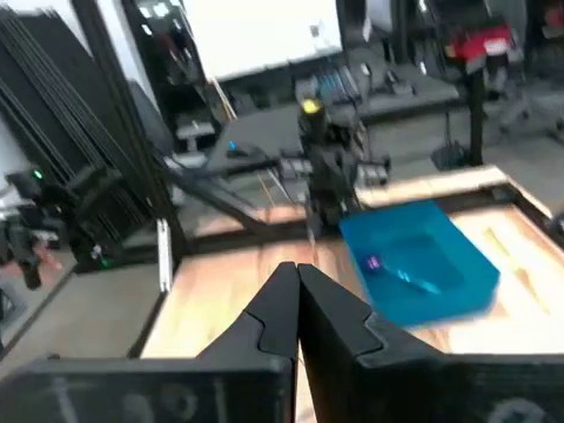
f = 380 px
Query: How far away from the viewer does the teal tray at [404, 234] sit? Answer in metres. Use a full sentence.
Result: From the lens, the teal tray at [404, 234] is about 0.766 m away.
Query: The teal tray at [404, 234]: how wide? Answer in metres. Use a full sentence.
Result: The width of the teal tray at [404, 234] is 0.197 m.
